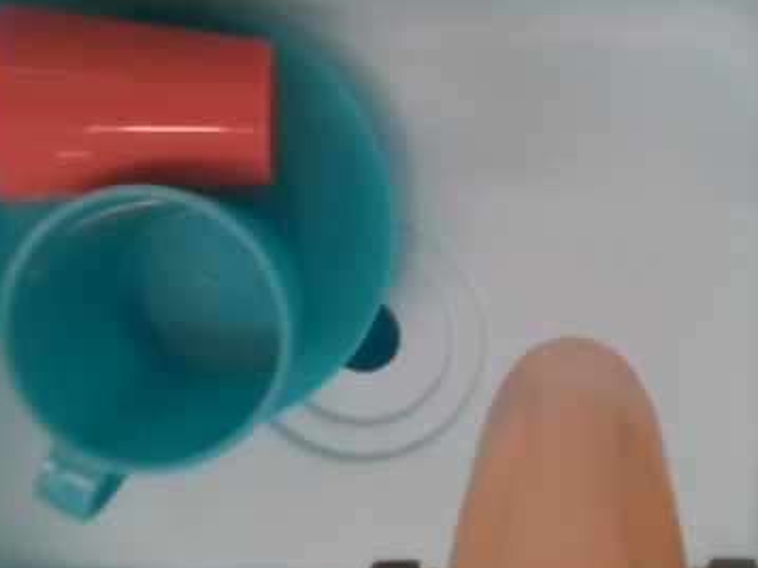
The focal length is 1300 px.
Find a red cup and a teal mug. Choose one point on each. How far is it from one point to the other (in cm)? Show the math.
Red cup: at (94, 103), depth ≈ 25.8 cm
Teal mug: at (150, 301), depth ≈ 30.0 cm
Difference across the image ≈ 4.3 cm
Depth difference = 30.0 − 25.8 = 4.2 cm
Distance = √(difference across the image² + depth difference²) = √(4.3² + 4.2²) = 6.0 cm
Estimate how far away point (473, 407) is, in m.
0.31
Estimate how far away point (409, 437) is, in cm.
30.9
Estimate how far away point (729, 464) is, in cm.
30.9
